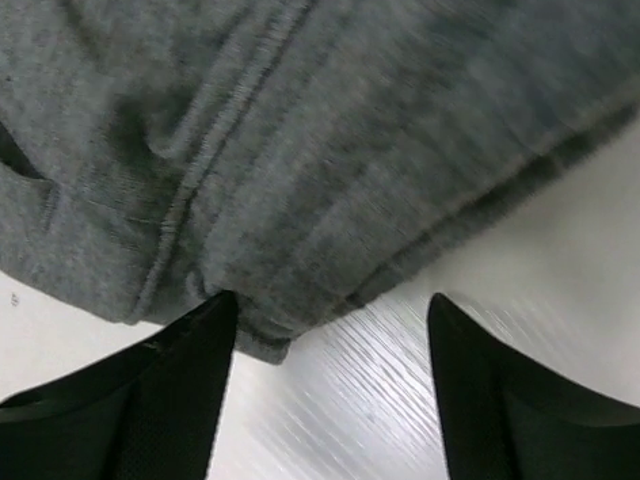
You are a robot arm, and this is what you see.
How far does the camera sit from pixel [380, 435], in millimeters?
174 millimeters
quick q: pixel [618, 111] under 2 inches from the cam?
no
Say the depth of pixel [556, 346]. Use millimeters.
150 millimeters
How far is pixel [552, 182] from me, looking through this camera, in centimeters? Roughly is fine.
13 centimeters
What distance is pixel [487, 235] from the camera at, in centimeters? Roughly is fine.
14 centimeters
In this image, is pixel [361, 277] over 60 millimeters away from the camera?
yes
